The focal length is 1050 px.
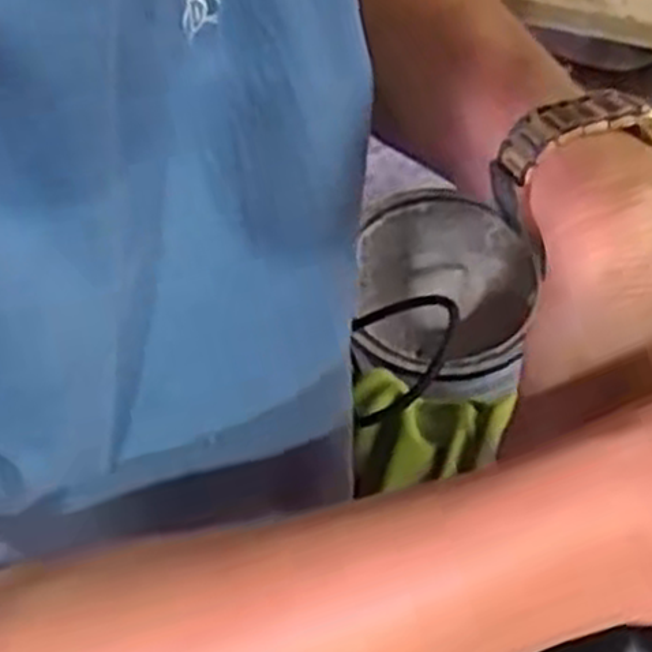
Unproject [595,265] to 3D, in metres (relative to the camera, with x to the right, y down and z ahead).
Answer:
(0.075, -0.017, 0.289)

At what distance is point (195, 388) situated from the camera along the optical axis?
0.369 meters

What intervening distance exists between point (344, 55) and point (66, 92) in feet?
0.425

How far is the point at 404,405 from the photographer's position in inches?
20.50

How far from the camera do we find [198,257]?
0.355m

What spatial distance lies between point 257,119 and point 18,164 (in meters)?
0.108

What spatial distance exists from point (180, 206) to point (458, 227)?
22.07 inches

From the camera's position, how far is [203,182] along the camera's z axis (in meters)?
0.349

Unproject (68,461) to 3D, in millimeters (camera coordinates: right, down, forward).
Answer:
(-77, 42, 331)

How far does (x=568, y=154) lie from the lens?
0.310 m

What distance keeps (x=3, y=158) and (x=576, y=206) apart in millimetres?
151

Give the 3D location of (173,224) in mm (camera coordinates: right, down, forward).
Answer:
(-48, -32, 349)

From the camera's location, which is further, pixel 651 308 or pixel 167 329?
pixel 167 329

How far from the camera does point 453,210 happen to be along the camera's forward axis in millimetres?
885

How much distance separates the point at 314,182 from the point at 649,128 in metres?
0.111

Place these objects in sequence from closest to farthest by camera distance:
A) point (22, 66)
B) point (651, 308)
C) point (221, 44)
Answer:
point (22, 66) < point (651, 308) < point (221, 44)

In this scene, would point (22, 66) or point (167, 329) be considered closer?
point (22, 66)

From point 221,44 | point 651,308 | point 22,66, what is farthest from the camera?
point 221,44

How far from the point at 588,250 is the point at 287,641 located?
134mm

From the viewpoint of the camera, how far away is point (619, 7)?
65.0 centimetres

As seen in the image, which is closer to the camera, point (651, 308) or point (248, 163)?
point (651, 308)

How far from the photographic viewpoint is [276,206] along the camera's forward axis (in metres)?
0.357

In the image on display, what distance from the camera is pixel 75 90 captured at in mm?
257
